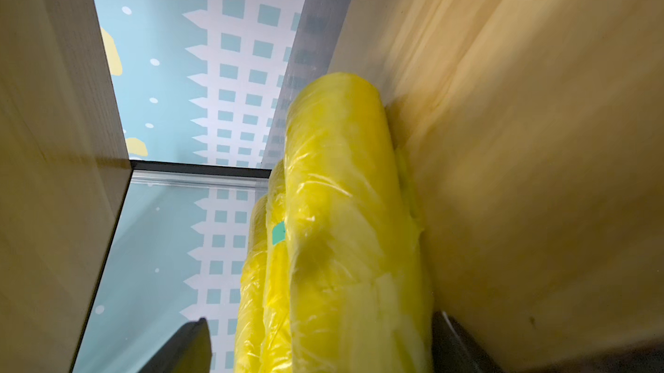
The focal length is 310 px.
<question>Along the gripper's own up/down axis, how far is the outermost yellow roll at (340, 235) from the gripper's pointing line? [cm]</question>
<answer>3.0 centimeters up</answer>
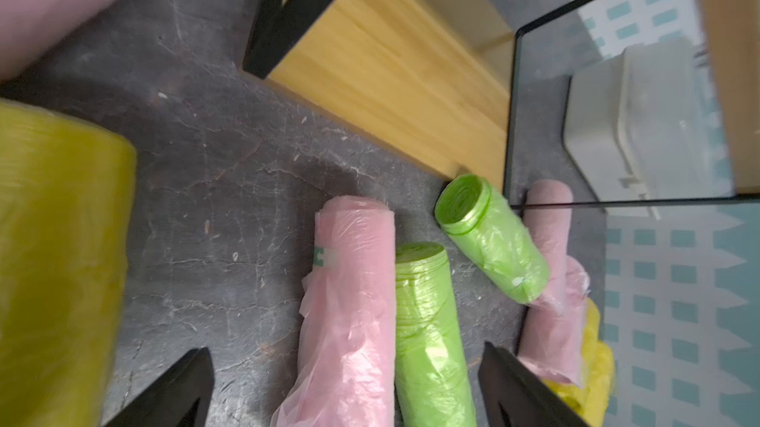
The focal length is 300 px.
<question>Along the gripper's own up/down axis, how far is the yellow roll at (13, 264) from the gripper's pointing line? [cm]</question>
<answer>3.3 centimeters up</answer>
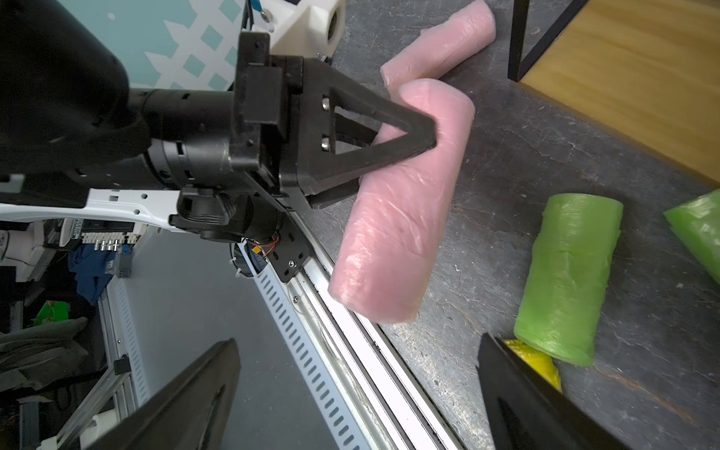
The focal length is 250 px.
<question>Along the gripper's own up/down axis, how far is the pale pink roll at (401, 202) from the gripper's pointing line? [cm]</question>
<answer>3.1 centimeters up</answer>
